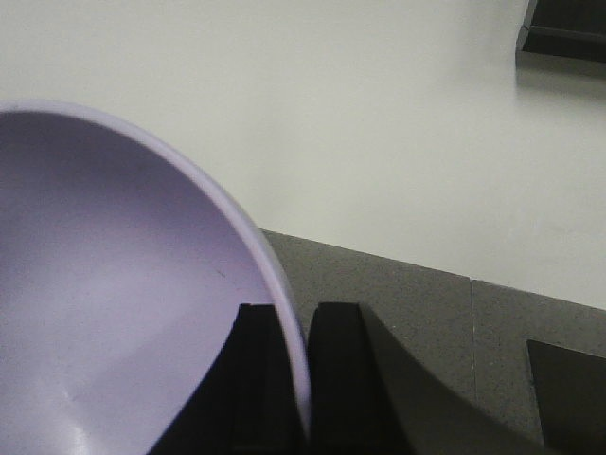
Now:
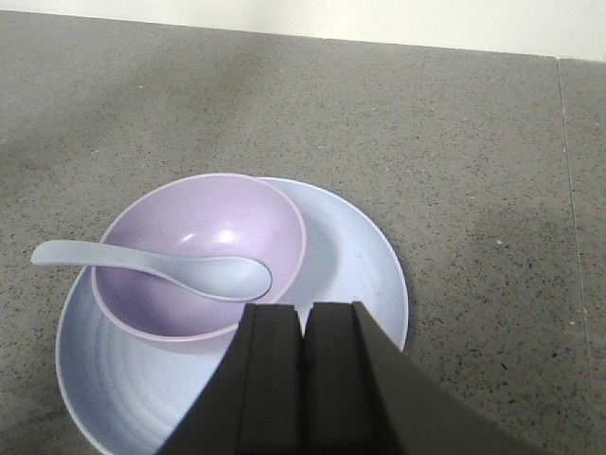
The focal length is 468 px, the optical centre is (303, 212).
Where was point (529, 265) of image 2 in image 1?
out of view
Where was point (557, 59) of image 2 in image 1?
[471, 279]
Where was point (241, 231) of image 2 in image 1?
hidden
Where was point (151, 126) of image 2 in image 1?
hidden
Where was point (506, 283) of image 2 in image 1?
out of view
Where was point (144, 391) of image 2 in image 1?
out of view
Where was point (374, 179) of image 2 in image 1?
hidden
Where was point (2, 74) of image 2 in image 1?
out of view
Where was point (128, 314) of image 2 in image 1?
out of view
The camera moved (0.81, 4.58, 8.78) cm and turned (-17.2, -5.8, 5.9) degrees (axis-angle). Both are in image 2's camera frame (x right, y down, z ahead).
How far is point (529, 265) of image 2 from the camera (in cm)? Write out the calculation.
In image 1: out of view, so can't triangulate
Estimated depth ≈ 34.9 cm
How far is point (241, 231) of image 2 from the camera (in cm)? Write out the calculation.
In image 1: hidden, so can't triangulate
Estimated depth ≈ 35.8 cm
